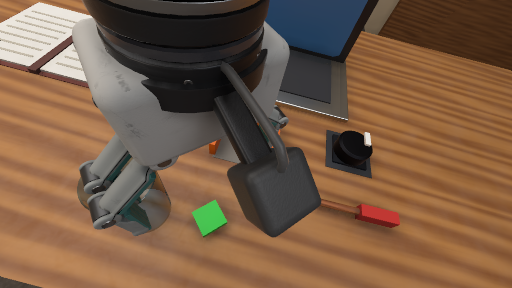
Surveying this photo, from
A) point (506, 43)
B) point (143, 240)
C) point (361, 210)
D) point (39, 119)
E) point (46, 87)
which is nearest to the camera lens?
point (143, 240)

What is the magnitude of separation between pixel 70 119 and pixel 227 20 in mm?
529

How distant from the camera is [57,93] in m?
0.47

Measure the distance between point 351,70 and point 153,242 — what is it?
0.69m

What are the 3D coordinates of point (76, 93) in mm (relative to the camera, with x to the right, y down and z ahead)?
(-400, -112, 475)

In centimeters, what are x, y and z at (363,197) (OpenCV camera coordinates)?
(22.0, 11.0, 43.6)

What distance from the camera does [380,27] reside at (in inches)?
92.82

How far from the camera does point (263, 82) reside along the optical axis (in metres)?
0.10

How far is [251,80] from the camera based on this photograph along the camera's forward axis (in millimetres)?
86

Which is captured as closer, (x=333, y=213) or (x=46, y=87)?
(x=333, y=213)

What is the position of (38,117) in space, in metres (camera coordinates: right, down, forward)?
(-0.438, -0.053, 0.429)

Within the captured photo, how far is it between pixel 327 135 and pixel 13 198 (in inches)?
23.51

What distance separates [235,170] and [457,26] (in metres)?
3.15

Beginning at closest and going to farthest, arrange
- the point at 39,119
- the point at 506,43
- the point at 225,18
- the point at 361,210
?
the point at 225,18 < the point at 361,210 < the point at 39,119 < the point at 506,43

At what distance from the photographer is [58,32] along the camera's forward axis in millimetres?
561

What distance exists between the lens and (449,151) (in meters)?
0.54

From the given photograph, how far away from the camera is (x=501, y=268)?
1.303ft

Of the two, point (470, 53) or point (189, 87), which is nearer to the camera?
point (189, 87)

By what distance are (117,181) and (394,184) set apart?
0.52 meters

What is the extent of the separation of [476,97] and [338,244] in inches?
28.80

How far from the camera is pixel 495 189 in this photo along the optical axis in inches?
19.58

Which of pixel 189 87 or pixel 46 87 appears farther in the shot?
pixel 46 87

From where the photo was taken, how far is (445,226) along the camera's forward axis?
1.402 feet
